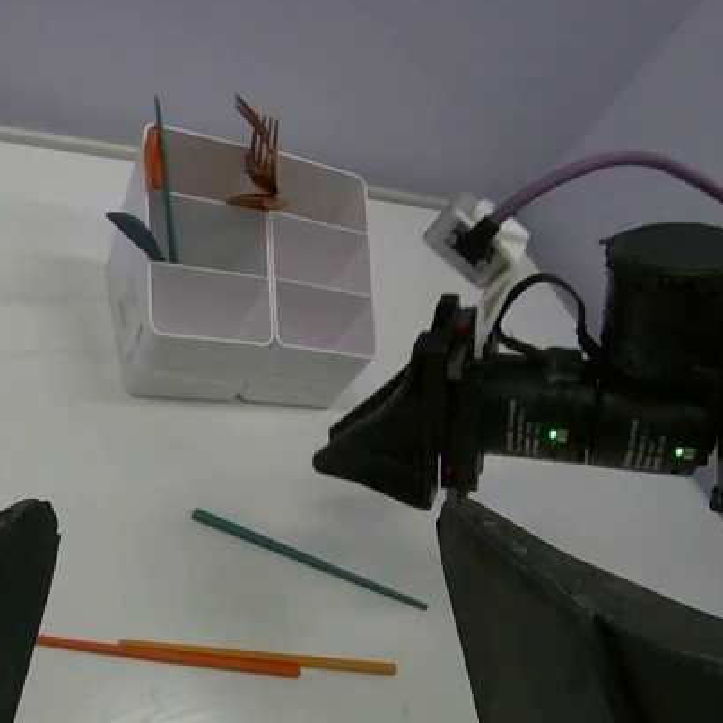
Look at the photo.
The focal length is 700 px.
left/right distance from the fingertips to the teal stick at pixel (200, 515)
(1) 4.5 cm to the right
(2) 4.5 cm to the left
(2)
would 50 cm of forward travel leave the gripper short of the white four-compartment box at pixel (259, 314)
(1) No
(2) Yes
(1)
Would the teal stick at pixel (200, 515) remain out ahead of the end effector after it moves 30 cm forward?
(1) No
(2) Yes
(1)
